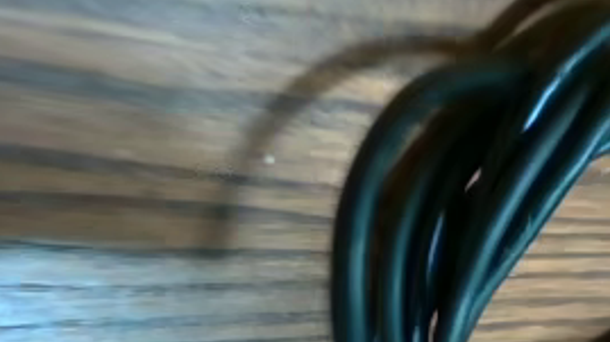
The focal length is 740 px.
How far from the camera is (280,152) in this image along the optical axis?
10.5 cm

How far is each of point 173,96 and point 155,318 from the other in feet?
0.109

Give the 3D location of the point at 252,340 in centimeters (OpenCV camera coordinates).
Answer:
(-0.8, 2.7, 11.8)

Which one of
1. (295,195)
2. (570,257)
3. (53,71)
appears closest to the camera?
(53,71)

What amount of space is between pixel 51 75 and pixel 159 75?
12mm

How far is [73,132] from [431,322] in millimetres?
67

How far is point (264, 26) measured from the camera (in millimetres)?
95

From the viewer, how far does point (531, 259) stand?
13.8 cm

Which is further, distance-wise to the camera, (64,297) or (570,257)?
(570,257)

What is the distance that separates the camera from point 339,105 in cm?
10.5

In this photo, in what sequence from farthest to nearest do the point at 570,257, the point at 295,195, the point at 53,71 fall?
the point at 570,257 → the point at 295,195 → the point at 53,71

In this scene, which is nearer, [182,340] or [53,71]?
[53,71]

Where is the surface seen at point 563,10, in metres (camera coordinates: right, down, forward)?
(0.041, -0.026, 0.113)

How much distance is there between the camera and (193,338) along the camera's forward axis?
11.4 cm

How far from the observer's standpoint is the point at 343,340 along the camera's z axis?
0.406 feet

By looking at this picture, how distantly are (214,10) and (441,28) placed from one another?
1.28 inches

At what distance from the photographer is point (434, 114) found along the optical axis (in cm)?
11.1

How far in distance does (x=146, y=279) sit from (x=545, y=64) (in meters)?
0.066

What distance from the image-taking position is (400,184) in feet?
0.380

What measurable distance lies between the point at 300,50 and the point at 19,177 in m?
0.036

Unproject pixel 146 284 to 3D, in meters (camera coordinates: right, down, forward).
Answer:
(-0.021, 0.016, 0.106)

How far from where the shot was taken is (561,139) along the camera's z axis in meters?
0.113
